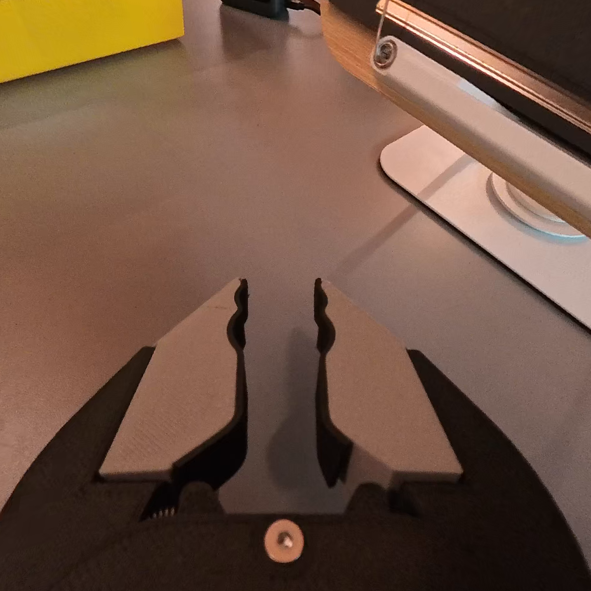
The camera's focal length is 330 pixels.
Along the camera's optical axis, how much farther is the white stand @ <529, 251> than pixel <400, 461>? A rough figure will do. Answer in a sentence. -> Compared with pixel <400, 461>, the white stand @ <529, 251> is farther from the lens by 18 cm.
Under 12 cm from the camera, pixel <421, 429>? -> Yes.
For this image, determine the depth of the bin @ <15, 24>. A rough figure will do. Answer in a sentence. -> Looking through the camera, the bin @ <15, 24> is about 25 cm away.
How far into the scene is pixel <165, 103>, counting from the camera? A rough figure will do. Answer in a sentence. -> The distance from the camera to pixel <165, 103> comes out to 28 cm.
